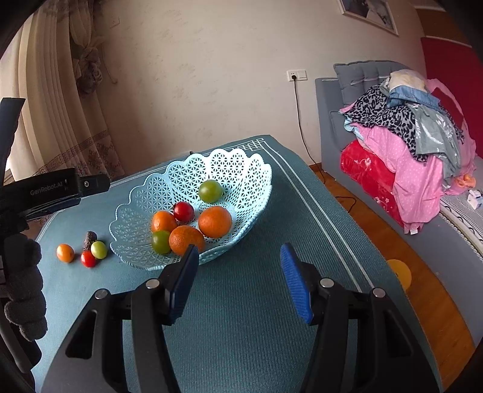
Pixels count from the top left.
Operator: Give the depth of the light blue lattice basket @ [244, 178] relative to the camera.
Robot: 26.1 centimeters
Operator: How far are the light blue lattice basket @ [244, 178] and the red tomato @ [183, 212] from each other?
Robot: 9.6 centimeters
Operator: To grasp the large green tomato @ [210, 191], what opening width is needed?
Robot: 3.4 centimeters
